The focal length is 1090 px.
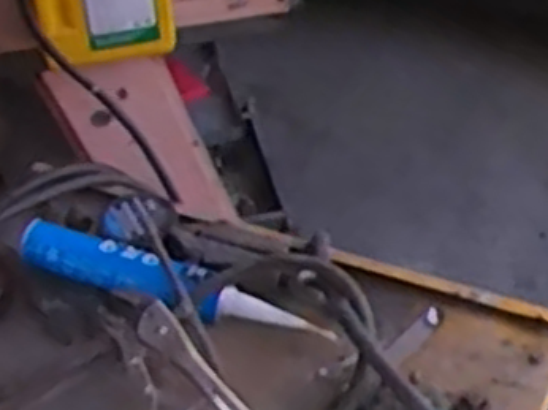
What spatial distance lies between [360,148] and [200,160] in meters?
0.534

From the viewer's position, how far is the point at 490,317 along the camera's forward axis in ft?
3.405

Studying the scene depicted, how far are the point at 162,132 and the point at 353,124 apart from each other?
24.80 inches

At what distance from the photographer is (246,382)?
1.033m

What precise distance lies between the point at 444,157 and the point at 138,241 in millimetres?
1259

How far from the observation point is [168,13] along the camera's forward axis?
149.5 cm

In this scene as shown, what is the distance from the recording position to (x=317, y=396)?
0.993m

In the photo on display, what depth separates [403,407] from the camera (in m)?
0.929

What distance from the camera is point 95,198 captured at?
3.798ft

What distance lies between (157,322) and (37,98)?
0.736 meters

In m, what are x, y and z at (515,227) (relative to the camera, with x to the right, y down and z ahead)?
(0.482, 0.044, 2.180)

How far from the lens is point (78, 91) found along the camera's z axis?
1606 millimetres

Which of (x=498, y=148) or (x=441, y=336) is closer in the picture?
(x=441, y=336)

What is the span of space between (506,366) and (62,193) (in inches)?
18.85

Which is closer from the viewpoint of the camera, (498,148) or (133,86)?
(133,86)

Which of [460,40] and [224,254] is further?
[460,40]

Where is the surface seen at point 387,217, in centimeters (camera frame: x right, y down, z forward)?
(22.5, 2.5, 217.5)

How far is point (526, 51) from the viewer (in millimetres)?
2277

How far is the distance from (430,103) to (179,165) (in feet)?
2.303

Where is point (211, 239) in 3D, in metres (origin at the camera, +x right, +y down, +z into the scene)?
(-0.062, 0.034, 1.090)

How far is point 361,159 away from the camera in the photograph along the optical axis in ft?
7.272

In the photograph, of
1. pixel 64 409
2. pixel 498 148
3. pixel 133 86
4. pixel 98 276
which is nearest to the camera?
pixel 64 409

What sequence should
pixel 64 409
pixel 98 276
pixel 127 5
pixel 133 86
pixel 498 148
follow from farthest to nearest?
pixel 498 148, pixel 133 86, pixel 127 5, pixel 98 276, pixel 64 409
